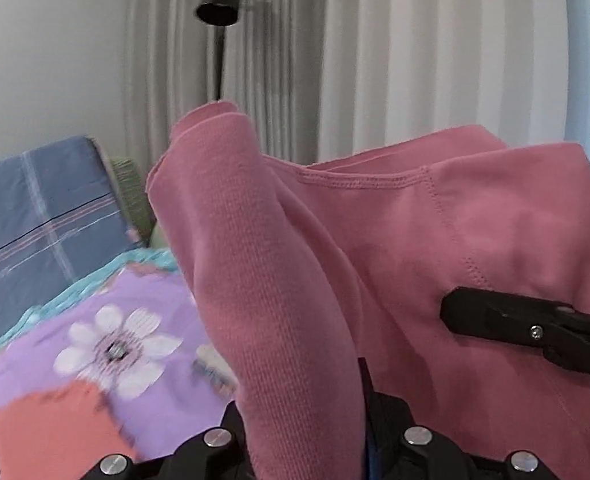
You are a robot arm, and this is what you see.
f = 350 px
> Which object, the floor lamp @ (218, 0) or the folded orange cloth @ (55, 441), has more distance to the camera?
The floor lamp.
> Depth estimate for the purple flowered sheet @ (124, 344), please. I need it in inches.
~22.7 inches.
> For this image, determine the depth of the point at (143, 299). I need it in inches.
~27.9 inches.
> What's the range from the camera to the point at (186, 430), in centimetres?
~35.9 centimetres.
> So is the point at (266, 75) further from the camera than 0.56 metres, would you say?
Yes.
